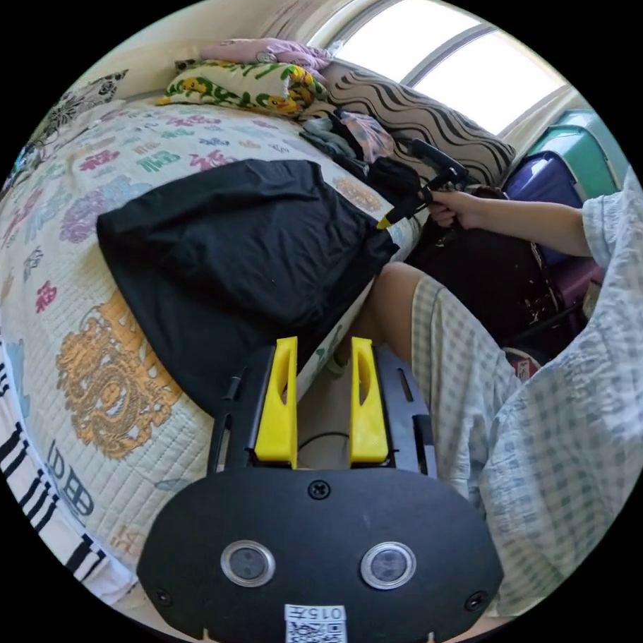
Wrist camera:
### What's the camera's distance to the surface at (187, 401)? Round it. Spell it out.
sixteen centimetres

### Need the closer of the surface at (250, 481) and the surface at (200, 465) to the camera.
the surface at (250, 481)

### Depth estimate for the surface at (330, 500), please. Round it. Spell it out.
four centimetres

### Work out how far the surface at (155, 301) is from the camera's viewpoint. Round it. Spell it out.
eighteen centimetres

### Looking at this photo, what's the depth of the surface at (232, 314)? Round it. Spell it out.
twenty-two centimetres

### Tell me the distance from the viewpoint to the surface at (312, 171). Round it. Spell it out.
forty-three centimetres

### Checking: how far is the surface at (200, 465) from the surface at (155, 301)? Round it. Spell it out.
eighteen centimetres

